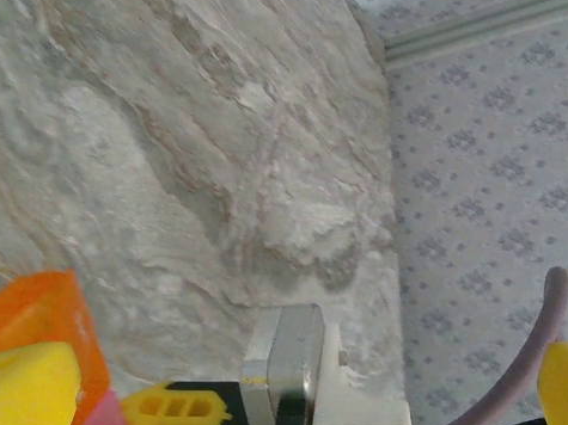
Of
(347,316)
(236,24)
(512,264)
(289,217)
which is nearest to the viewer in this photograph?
(236,24)

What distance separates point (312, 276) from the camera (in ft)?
1.674

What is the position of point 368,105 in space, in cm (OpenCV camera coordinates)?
(12.8, -16.1, 69.6)

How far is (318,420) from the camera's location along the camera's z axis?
14.1 cm

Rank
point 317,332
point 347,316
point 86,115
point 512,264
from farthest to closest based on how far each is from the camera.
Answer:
point 512,264
point 347,316
point 86,115
point 317,332

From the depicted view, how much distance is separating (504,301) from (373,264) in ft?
0.717

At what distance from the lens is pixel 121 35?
1.092 feet

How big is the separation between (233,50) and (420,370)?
1.873 ft

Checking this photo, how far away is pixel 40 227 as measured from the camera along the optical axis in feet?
0.894

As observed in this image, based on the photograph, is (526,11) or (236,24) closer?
(236,24)

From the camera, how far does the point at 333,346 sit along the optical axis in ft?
0.562

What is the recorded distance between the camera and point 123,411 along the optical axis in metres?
0.217

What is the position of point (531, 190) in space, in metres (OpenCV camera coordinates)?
(0.371, -0.033, 0.686)

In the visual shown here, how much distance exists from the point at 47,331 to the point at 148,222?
6.85 inches

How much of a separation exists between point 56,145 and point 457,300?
62.7 cm

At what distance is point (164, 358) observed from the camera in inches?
13.23

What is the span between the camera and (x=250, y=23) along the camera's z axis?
0.465 m

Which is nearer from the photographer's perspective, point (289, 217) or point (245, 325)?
point (245, 325)

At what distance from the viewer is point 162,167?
351 millimetres

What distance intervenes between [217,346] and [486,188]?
0.526 meters

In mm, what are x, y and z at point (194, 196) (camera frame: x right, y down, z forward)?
(-71, -13, 376)

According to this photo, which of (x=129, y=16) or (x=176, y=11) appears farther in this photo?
(x=176, y=11)

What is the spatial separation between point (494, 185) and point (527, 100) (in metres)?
0.142
